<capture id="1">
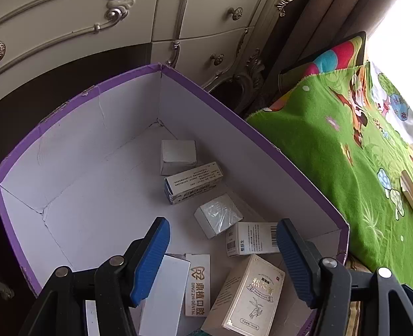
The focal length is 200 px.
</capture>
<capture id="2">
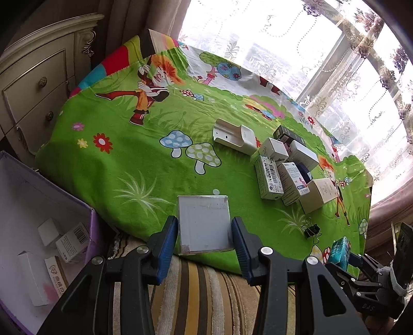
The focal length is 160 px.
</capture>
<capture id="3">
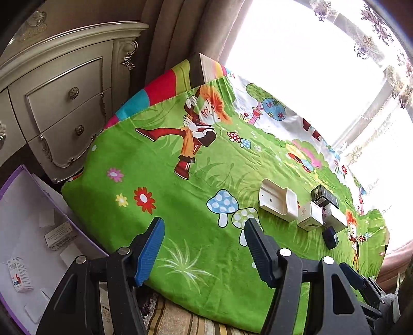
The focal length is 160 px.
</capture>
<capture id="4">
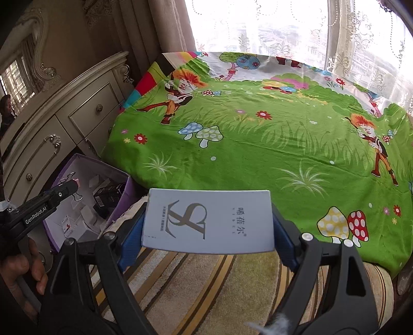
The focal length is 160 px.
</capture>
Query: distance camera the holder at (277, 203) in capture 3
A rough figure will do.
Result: 27 centimeters
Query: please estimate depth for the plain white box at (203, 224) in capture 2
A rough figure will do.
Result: 11 centimeters
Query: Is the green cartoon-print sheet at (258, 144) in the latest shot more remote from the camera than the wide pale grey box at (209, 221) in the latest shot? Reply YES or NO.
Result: YES
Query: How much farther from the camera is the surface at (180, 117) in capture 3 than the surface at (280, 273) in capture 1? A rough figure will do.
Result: 10 centimeters
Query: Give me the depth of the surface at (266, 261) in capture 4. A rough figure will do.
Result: 14 centimeters
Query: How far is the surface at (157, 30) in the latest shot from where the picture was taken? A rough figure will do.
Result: 39 centimeters
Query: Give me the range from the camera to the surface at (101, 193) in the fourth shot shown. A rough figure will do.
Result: 29 centimeters
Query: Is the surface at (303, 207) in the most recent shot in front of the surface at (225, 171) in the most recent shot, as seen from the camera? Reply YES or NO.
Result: YES
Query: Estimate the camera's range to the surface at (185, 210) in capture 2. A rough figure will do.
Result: 11 centimeters
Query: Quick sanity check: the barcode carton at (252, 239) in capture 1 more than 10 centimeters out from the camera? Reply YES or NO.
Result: YES
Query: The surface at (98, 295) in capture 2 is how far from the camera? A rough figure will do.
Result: 4 centimeters
